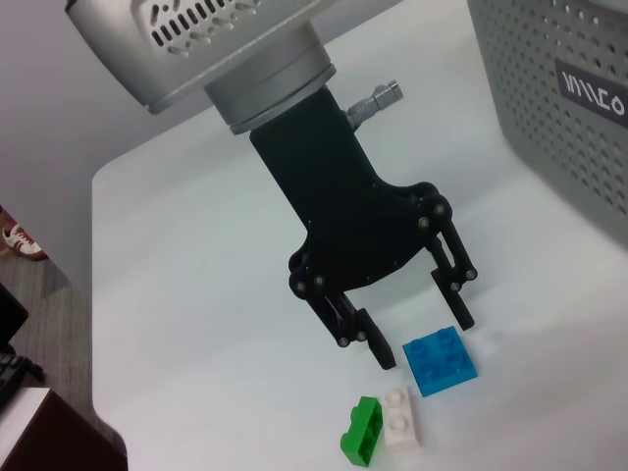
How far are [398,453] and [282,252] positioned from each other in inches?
7.89

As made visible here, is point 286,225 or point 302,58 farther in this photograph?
point 286,225

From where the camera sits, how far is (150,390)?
410 mm

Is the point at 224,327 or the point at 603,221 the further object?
the point at 224,327

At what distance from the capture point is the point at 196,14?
0.220 meters

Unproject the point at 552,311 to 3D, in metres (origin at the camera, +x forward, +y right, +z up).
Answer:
(0.327, 0.127, -0.040)

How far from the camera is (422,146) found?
49.2 cm

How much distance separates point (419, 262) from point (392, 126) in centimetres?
18.1

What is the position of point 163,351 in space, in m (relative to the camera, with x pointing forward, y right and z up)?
(0.434, -0.114, -0.082)

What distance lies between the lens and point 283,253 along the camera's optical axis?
18.16 inches

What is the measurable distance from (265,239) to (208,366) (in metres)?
0.121

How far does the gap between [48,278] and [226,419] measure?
1.958 metres

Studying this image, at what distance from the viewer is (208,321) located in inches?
17.25

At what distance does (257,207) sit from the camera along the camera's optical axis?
1.723 feet

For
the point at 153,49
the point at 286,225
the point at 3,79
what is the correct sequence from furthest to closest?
the point at 3,79 → the point at 286,225 → the point at 153,49

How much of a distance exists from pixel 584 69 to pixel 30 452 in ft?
2.460

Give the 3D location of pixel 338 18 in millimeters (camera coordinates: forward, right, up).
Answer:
(769, 23, 284)

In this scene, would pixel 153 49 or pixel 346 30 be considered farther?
pixel 346 30

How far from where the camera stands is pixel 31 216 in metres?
0.818

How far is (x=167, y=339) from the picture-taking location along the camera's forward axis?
443 mm

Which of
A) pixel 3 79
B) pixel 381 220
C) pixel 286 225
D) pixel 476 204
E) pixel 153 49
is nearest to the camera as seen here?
pixel 153 49

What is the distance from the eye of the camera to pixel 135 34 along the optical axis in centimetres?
22.0

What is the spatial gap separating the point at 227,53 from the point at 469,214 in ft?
0.772
